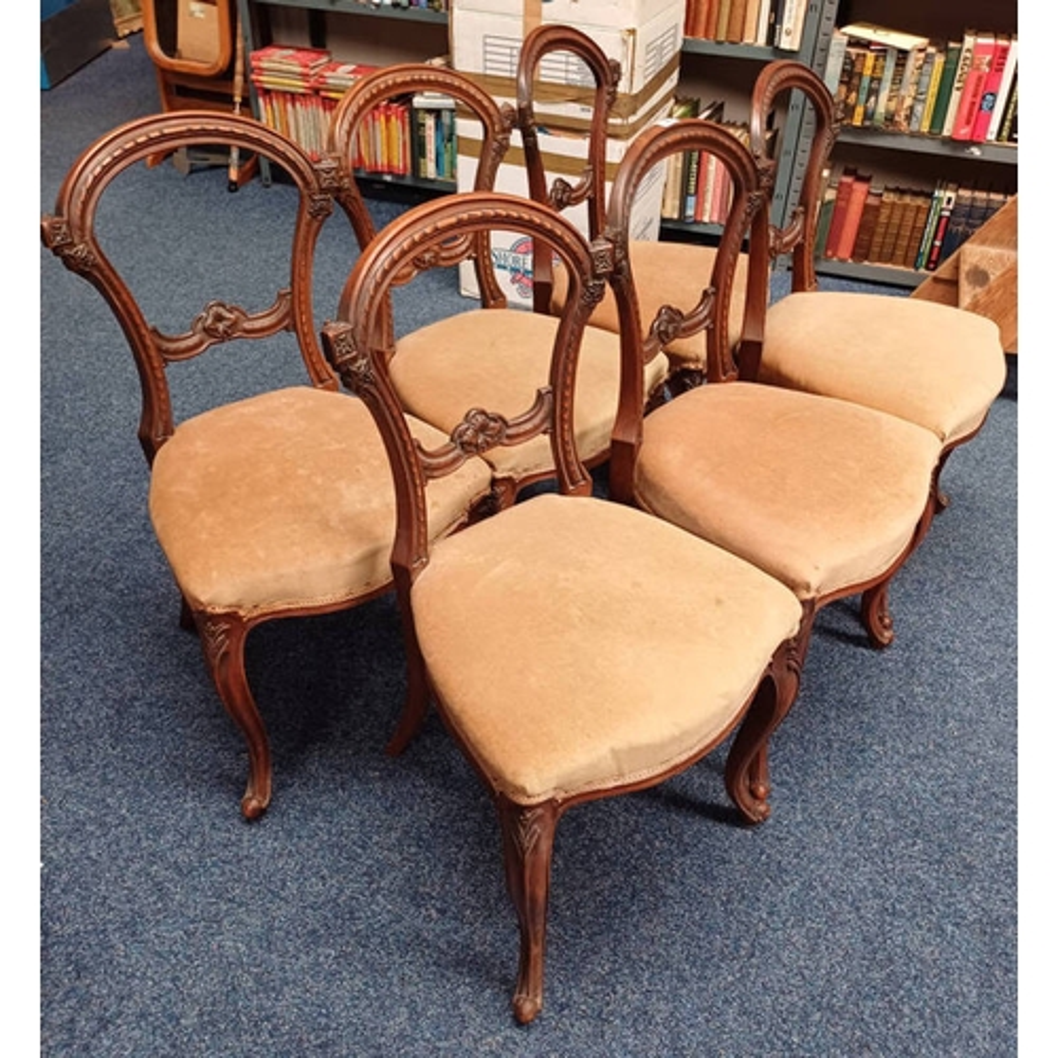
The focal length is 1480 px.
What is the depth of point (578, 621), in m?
1.789
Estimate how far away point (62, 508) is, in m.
2.460
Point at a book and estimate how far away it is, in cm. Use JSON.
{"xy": [974, 87], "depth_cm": 278.2}
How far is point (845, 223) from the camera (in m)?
3.030
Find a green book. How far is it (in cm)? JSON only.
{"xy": [944, 87], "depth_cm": 280.1}
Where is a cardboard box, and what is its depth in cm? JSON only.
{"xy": [519, 185], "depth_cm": 278.6}
